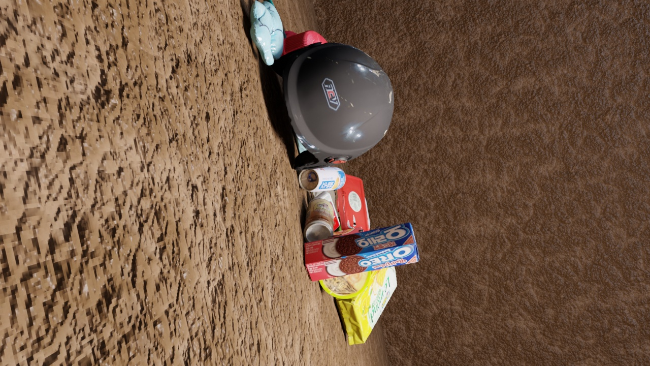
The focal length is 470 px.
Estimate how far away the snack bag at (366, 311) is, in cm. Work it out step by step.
Edge pixels: (393, 267), (349, 345)
True span ≈ 23.3 cm
Apparent span = √((393 - 349)² + (345 - 267)²) = 90 px
Distance from the camera = focal length × true span / apparent span = 470 × 23.3 / 90 = 121.7 cm
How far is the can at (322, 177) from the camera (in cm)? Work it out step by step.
Edge pixels: (298, 182), (345, 176)
True span ≈ 10.4 cm
Apparent span = √((345 - 298)² + (182 - 176)²) = 47 px
Distance from the camera = focal length × true span / apparent span = 470 × 10.4 / 47 = 104.0 cm
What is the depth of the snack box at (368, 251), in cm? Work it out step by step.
Edge pixels: (304, 262), (415, 241)
True span ≈ 21.0 cm
Apparent span = √((415 - 304)² + (262 - 241)²) = 113 px
Distance from the camera = focal length × true span / apparent span = 470 × 21.0 / 113 = 87.3 cm
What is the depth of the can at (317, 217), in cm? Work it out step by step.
Edge pixels: (318, 198), (318, 240)
True span ≈ 8.6 cm
Apparent span = 240 - 198 = 42 px
Distance from the camera = focal length × true span / apparent span = 470 × 8.6 / 42 = 96.2 cm
